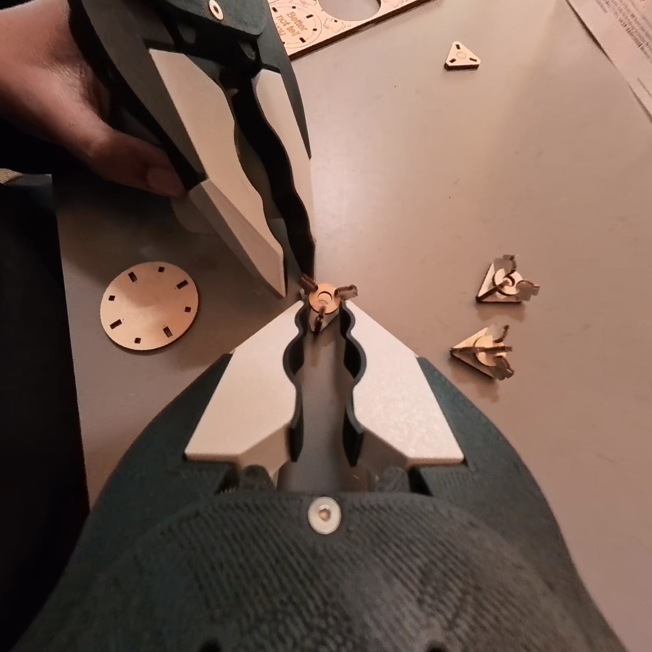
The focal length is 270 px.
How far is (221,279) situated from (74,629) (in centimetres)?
14.8

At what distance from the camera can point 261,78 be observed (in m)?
0.126

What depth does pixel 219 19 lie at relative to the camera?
106 mm

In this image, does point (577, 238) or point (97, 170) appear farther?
point (577, 238)

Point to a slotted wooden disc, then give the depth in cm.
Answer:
(148, 306), 15.6 cm

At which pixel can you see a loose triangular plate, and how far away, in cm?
(461, 56), 22.2 cm

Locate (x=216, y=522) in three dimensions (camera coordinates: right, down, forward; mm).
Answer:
(-19, 35, 49)

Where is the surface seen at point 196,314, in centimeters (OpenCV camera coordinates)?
(-7.5, -0.6, 15.8)

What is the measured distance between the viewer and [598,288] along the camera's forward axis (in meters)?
0.178

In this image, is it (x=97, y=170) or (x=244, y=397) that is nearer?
(x=244, y=397)

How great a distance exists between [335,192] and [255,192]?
8.2 cm

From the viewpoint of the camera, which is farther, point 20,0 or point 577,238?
point 577,238

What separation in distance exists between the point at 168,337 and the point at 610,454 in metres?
0.254

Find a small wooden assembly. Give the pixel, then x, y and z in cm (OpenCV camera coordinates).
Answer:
[324, 304], at (-0.1, -1.2, 14.9)

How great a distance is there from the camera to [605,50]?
9.29 inches

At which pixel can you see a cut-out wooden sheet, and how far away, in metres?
[338, 24], 0.222 metres

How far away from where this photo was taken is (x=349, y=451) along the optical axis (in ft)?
0.439

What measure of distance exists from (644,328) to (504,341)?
0.093m

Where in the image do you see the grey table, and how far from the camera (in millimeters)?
(423,176), 194 millimeters

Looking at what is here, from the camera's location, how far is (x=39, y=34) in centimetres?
11.3

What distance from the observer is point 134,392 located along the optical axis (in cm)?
14.7

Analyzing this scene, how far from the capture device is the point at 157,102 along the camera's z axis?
9.2 centimetres

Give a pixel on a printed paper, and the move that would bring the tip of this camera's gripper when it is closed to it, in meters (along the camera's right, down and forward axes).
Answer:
(621, 46), offset (0.247, -0.220, 0.076)
